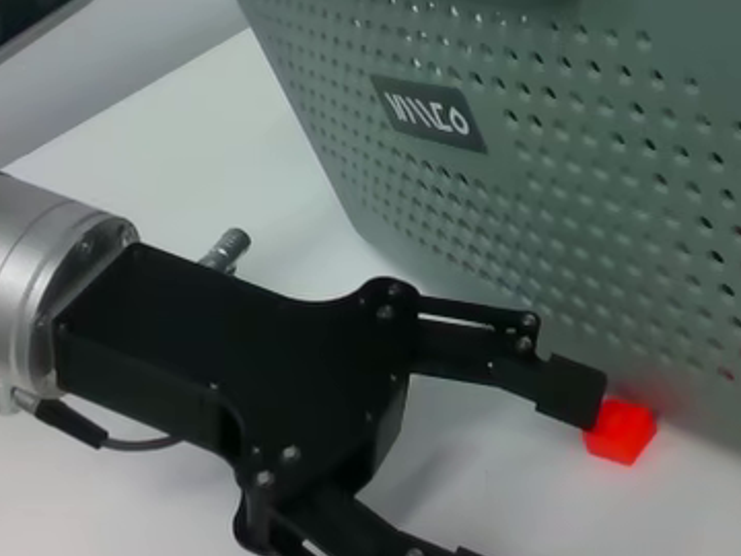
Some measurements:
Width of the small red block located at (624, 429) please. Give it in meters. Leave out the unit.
0.017

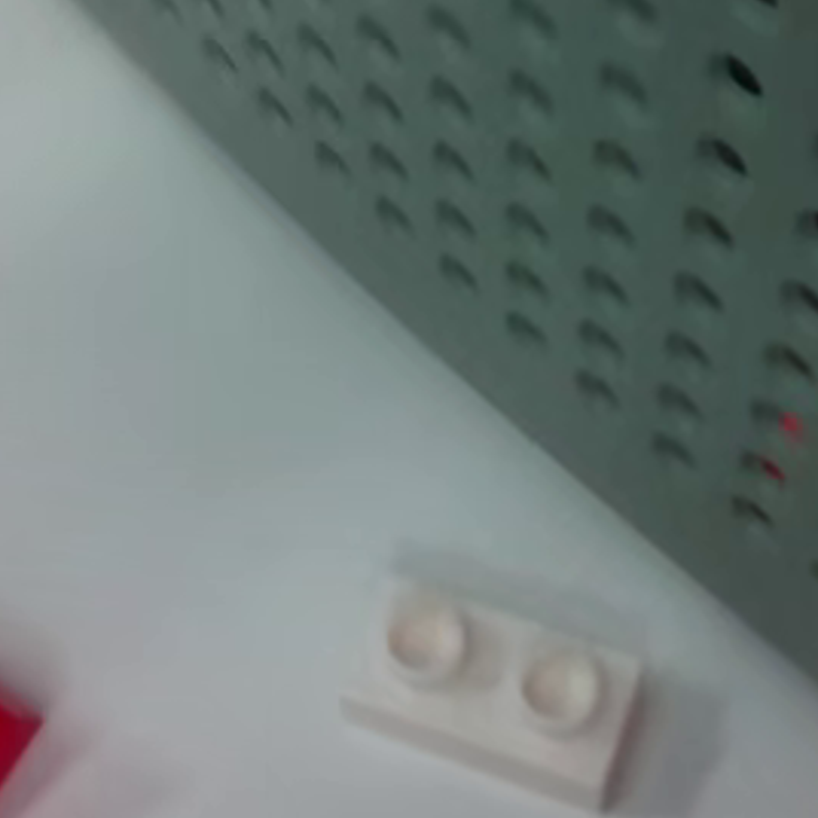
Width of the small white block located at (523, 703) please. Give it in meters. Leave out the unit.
0.017

